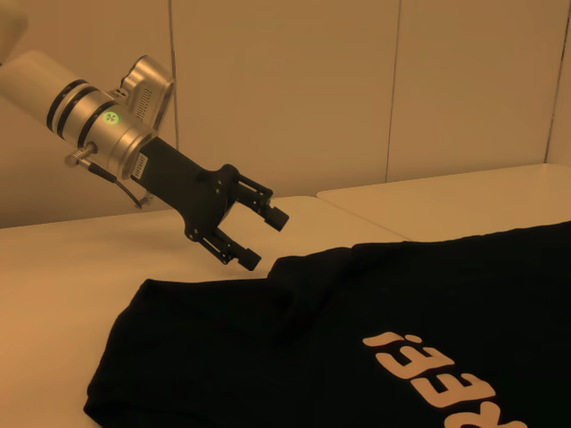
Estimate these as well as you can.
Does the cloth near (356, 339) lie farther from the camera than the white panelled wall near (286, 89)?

no

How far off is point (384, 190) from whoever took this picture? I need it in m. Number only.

0.947

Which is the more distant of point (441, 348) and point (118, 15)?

point (118, 15)

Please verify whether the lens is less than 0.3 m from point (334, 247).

no

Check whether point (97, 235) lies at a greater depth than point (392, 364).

yes

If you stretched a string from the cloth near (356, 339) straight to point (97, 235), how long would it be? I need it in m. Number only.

0.394

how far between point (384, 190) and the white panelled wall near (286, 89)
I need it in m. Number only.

0.245

